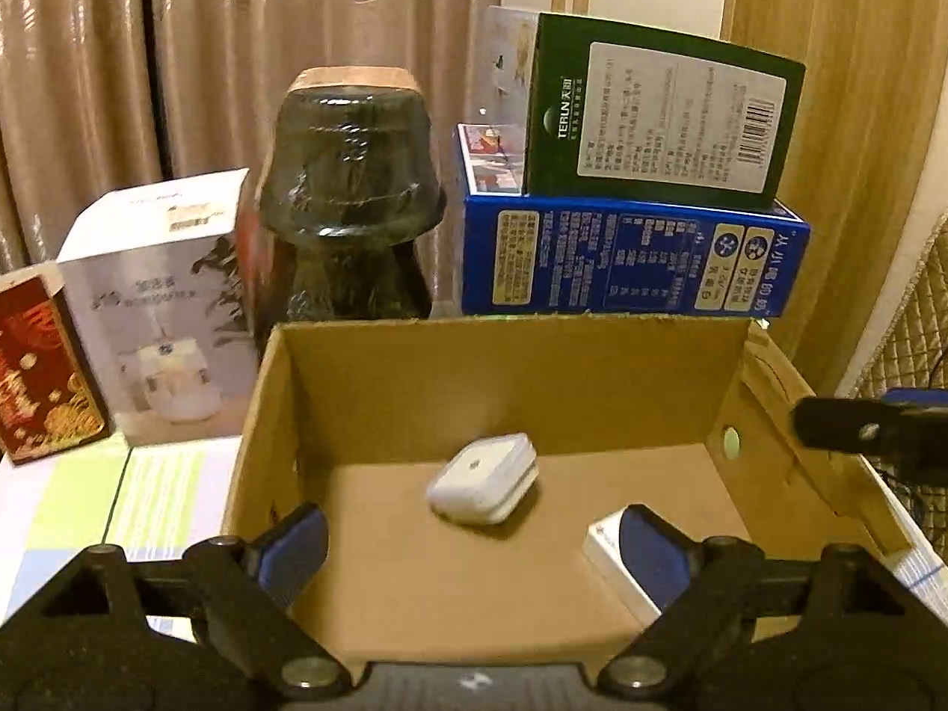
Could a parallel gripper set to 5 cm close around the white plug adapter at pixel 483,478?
No.
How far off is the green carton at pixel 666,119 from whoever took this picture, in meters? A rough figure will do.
0.33
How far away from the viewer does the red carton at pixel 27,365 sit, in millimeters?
321
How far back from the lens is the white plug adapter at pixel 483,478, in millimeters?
352
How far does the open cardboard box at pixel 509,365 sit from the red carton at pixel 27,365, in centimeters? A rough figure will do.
36
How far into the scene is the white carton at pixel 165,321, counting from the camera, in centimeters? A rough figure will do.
34
